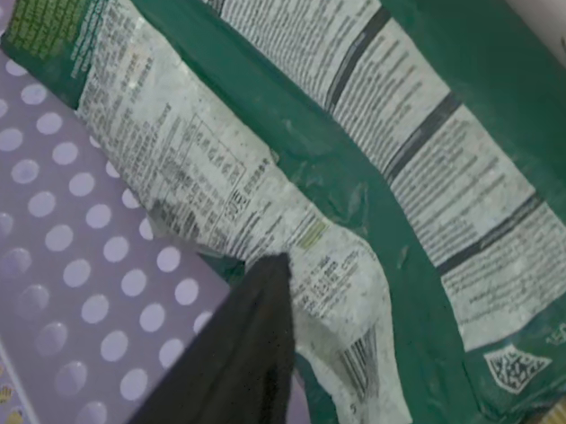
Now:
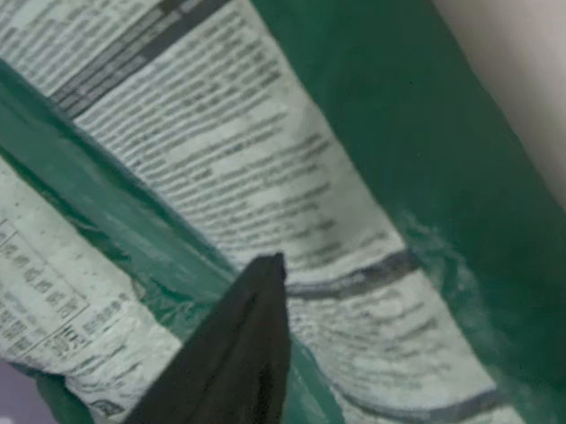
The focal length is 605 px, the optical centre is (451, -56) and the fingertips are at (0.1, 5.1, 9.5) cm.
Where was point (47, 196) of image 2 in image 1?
[215, 90]
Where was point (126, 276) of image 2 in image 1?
[265, 144]
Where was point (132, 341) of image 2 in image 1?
[275, 198]
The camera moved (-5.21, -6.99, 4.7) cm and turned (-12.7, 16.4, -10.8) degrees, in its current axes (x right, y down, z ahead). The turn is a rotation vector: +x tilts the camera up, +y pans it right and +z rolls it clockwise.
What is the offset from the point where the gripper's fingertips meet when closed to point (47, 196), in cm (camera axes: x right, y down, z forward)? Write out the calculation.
In image 1: (215, 90)
Lens distortion: small
Without the rotation = (215, 90) rotated by (12.7, -16.4, 10.8) degrees = (-23, -105)
Disparity in y = -105 - 196 = -301 px
Pixels from centre = -105 - (-56) = -49 px
Depth = (focal length * move down - pixels from centre * move ahead) / disparity = (605 * (-6.99) - (-49) * 4.7) / (-301) = (-4228.95 - (-230.3)) / (-301) = -3998.65 / (-301) = 13.3 cm
Right of the camera: about -8.9 cm
Down from the camera: about 5.2 cm
Offset = (right, down, depth) - fingertips = (-8.9, 5.2, 13.3) - (0.1, 5.1, 9.5) = (-9.0, 0.1, 3.8) cm
Between the fingers? no
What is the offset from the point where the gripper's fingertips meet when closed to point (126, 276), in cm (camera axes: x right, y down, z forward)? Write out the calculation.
In image 1: (265, 144)
Lens distortion: small
Without the rotation = (265, 144) rotated by (12.7, -16.4, 10.8) degrees = (38, -37)
Disparity in y = -37 - 276 = -313 px
Pixels from centre = -37 - (-56) = 19 px
Depth = (focal length * move down - pixels from centre * move ahead) / disparity = (605 * (-6.99) - 19 * 4.7) / (-313) = (-4228.95 - 89.3) / (-313) = -4318.25 / (-313) = 13.8 cm
Right of the camera: about -7.4 cm
Down from the camera: about 7.1 cm
Offset = (right, down, depth) - fingertips = (-7.4, 7.1, 13.8) - (0.1, 5.1, 9.5) = (-7.5, 2.0, 4.3) cm
Between the fingers? no
